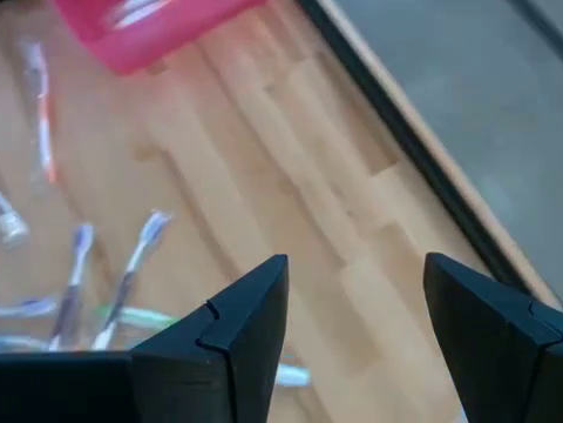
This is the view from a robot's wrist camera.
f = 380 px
If a hook dragged the pink bin at (128, 47) horizontally until it lined up with the picture's centre, would it move left or right?
right

To drag the toothbrush at (151, 229) away from the centre of the photo, which way should it be pulled, right or left?
left

